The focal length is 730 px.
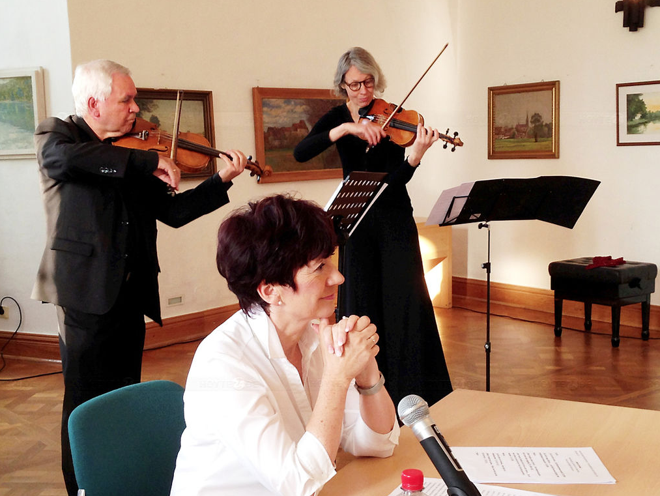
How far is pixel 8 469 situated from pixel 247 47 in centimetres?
318

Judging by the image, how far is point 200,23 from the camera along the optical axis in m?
4.80

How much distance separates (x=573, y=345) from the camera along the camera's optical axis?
4860mm

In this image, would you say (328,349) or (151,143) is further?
(151,143)

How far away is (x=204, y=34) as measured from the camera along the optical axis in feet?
15.9

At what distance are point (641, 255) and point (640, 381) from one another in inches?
53.9

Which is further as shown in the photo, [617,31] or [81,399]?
[617,31]

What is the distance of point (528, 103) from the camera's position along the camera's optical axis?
5.66m

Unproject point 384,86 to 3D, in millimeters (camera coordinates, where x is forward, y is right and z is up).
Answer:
(3156, 232, 694)

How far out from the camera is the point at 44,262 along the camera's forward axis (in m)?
2.43

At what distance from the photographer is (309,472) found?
1246 millimetres

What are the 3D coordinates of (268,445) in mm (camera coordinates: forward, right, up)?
(1264, -107, -341)

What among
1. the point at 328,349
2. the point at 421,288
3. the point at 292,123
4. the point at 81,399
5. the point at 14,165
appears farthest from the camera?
the point at 292,123

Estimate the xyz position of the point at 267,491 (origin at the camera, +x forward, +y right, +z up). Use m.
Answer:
(1.35, -0.12, -0.45)

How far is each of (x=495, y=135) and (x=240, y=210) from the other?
472cm

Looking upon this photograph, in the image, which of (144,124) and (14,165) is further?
(14,165)

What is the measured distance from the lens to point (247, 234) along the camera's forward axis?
4.73ft

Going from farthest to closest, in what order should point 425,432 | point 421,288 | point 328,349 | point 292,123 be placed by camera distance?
point 292,123 → point 421,288 → point 328,349 → point 425,432

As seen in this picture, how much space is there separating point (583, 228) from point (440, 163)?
4.42ft

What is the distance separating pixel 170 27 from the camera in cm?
467

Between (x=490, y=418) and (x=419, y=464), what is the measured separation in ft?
0.93

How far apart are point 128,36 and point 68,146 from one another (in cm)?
238

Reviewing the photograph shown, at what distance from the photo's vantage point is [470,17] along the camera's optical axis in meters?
6.01
